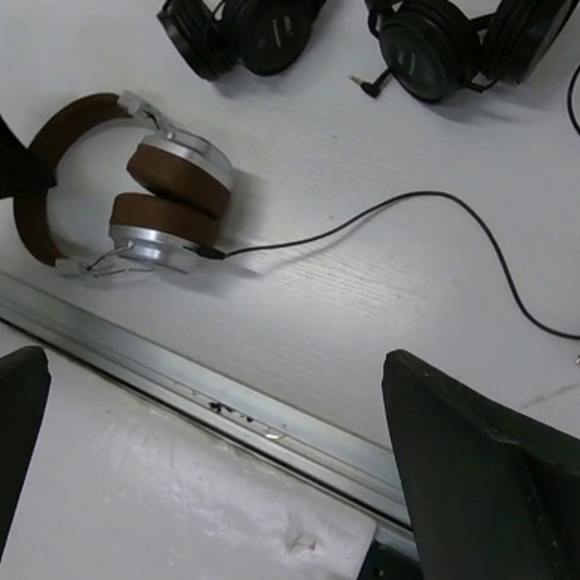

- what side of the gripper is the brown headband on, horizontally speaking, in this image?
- Left.
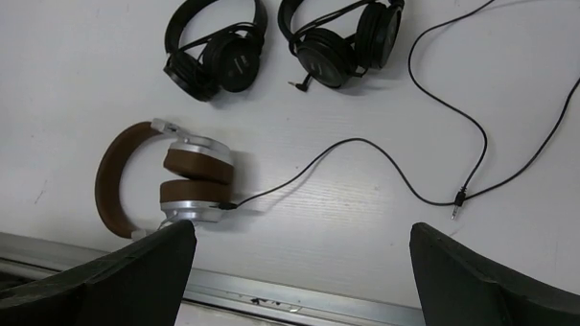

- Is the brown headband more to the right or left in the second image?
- Left.
